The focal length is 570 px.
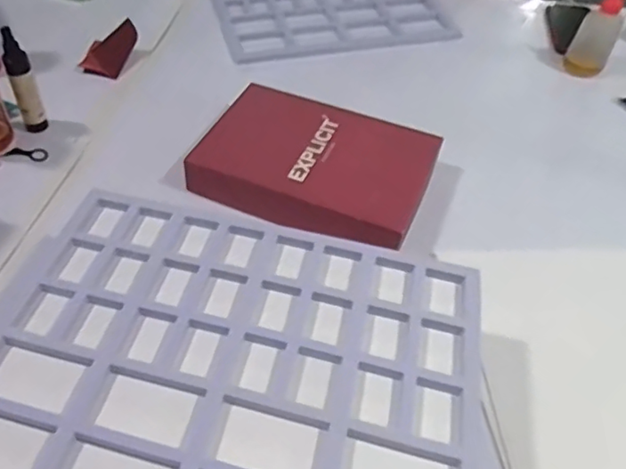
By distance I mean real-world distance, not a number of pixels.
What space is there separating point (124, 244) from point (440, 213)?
44.1 cm

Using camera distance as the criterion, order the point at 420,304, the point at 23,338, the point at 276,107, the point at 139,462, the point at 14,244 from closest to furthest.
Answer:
the point at 139,462 → the point at 23,338 → the point at 420,304 → the point at 14,244 → the point at 276,107

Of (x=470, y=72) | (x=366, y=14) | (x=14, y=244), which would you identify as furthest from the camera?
(x=366, y=14)

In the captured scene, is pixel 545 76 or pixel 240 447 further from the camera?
pixel 545 76

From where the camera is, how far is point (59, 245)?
1.872 feet

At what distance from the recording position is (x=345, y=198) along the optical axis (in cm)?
75.4

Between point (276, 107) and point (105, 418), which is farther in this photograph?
point (276, 107)

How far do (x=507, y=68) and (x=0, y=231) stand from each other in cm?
88.3

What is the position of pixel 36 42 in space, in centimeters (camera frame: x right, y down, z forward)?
(-58.6, -40.8, 115.5)

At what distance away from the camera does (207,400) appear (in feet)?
1.529

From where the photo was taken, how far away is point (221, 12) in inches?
46.93

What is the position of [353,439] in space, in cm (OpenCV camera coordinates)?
(3.2, 16.5, 46.1)

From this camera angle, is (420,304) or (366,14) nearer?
(420,304)

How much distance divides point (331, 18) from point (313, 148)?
1.648 ft

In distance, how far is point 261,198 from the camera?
2.458ft

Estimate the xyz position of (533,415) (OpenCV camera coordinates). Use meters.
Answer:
(0.227, 0.190, 0.624)

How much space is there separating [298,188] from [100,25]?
0.775 metres

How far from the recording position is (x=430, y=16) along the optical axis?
1.207 metres

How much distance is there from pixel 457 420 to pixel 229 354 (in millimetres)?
201

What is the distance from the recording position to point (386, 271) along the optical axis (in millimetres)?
597

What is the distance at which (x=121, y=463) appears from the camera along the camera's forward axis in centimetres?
42.2

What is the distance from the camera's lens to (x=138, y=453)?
16.88 inches

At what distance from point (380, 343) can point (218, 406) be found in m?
0.162
